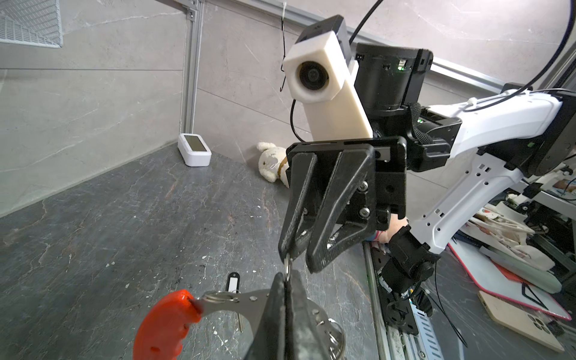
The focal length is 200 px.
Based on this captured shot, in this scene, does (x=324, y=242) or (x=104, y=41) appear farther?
(x=104, y=41)

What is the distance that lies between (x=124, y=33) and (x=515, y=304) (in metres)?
1.227

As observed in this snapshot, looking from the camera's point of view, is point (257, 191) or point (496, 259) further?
point (496, 259)

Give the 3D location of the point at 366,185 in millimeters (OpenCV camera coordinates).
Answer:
(57, 10, 146)

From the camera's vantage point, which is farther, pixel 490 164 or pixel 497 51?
pixel 497 51

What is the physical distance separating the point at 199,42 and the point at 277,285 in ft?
2.599

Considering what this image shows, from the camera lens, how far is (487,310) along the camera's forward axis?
52.3 centimetres

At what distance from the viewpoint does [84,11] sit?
0.389m

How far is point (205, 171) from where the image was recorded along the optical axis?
64.4cm

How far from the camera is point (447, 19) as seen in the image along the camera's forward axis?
52.8cm

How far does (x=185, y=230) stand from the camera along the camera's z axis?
0.446m

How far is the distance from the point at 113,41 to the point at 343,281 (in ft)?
2.396

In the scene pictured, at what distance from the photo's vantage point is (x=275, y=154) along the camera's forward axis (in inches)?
27.34

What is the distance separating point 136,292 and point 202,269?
0.333 ft

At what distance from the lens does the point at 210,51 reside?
0.682 m

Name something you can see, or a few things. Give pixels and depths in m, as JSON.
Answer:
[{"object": "marbled table", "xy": [124, 218], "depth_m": 0.424}]

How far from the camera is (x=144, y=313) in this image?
306 mm

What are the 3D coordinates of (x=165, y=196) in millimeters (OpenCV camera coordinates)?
(-308, 61, 508)
